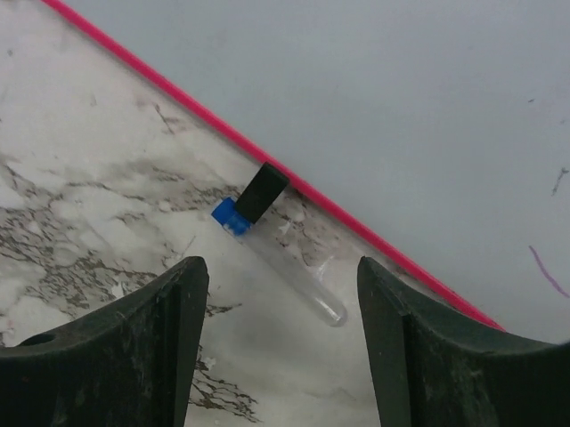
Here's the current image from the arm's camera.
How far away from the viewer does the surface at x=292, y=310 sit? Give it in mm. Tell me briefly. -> The surface at x=292, y=310 appears at a camera distance of 193 mm.
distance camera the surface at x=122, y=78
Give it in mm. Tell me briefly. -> The range from the camera to the surface at x=122, y=78 is 190 mm.
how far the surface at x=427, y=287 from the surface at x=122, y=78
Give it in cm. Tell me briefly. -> distance from the surface at x=427, y=287 to the surface at x=122, y=78 is roughly 18.1 cm
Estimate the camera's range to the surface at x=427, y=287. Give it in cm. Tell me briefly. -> From the viewpoint of this photo, the surface at x=427, y=287 is 18.8 cm away.
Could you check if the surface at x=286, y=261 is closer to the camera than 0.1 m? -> no
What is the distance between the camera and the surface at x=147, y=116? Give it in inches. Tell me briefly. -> The depth of the surface at x=147, y=116 is 7.5 in.
